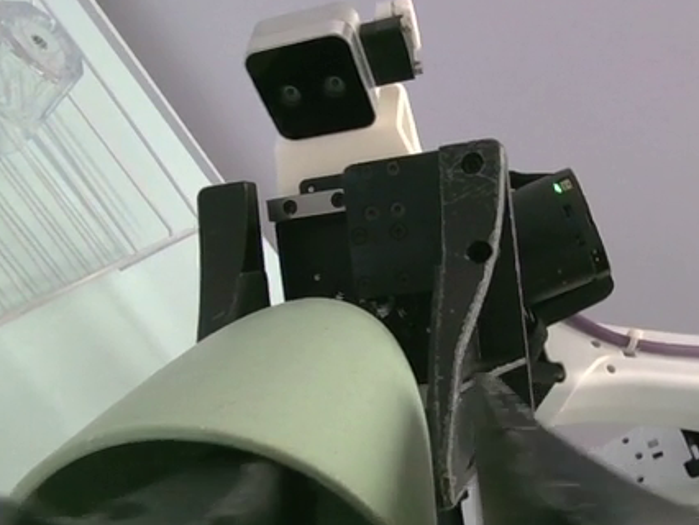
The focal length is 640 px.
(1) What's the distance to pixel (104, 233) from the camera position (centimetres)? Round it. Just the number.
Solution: 60
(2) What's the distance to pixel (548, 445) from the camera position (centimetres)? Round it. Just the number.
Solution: 9
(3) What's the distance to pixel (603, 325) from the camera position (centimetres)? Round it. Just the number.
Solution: 39
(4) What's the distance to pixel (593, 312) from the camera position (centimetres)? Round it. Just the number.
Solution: 79
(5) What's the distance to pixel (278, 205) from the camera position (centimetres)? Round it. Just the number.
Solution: 26
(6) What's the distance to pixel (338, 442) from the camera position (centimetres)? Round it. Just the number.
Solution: 10
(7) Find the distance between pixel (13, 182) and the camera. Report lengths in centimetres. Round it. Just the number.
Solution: 55
